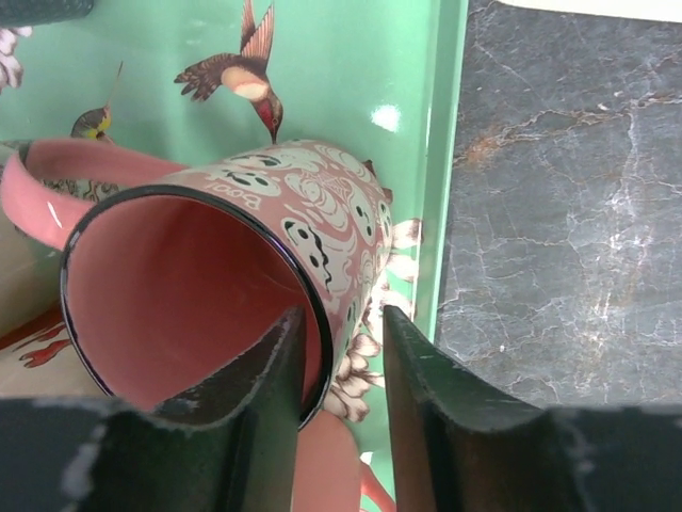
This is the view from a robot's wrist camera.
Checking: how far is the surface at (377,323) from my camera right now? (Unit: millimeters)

Approximately 251 mm.

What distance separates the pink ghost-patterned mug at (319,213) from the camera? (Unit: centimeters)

Approximately 14.5 cm.

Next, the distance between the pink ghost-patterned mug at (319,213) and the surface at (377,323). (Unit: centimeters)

Approximately 11.9 cm.

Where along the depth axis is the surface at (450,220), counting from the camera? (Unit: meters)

Approximately 0.225 m.

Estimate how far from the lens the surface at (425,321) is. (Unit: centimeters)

Approximately 23.6 cm.

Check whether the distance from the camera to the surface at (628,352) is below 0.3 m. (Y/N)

Y.

